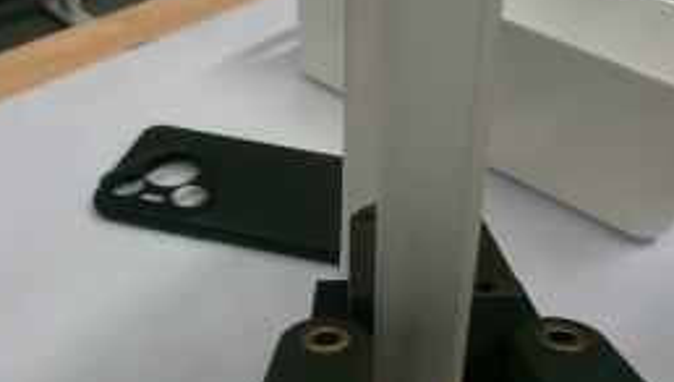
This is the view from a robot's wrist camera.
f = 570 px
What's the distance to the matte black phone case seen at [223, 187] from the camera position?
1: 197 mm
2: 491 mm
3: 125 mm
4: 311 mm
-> 4: 311 mm
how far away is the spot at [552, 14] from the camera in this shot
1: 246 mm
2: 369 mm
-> 2: 369 mm
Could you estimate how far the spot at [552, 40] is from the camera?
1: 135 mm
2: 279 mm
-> 2: 279 mm
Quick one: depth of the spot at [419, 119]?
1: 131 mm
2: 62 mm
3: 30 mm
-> 2: 62 mm
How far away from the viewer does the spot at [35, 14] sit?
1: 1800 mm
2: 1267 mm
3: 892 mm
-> 1: 1800 mm
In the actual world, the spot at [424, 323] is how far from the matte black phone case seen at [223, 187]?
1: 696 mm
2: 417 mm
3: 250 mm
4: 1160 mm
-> 3: 250 mm
